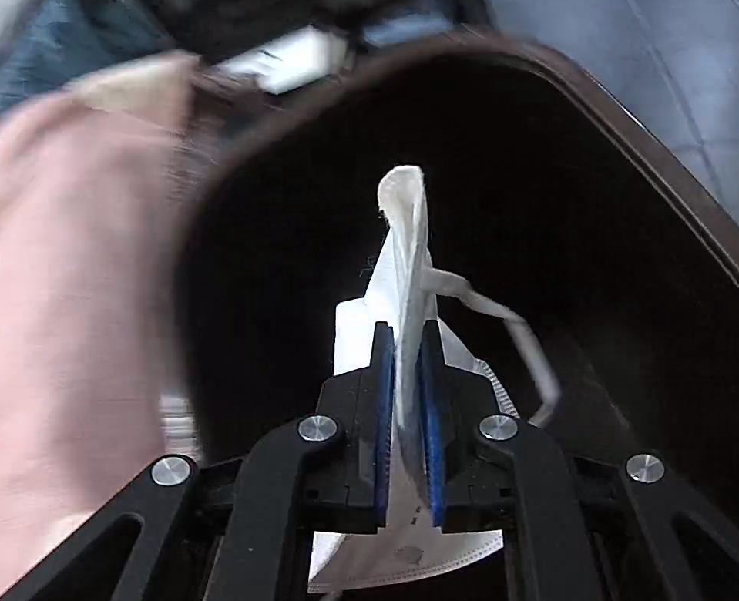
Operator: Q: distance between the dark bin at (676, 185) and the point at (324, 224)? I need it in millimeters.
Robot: 191 mm
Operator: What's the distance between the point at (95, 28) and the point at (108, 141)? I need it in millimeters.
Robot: 890 mm
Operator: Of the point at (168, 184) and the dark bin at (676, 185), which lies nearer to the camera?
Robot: The dark bin at (676, 185)
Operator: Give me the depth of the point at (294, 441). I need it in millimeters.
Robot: 78 mm
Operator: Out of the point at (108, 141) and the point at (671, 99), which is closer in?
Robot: The point at (108, 141)
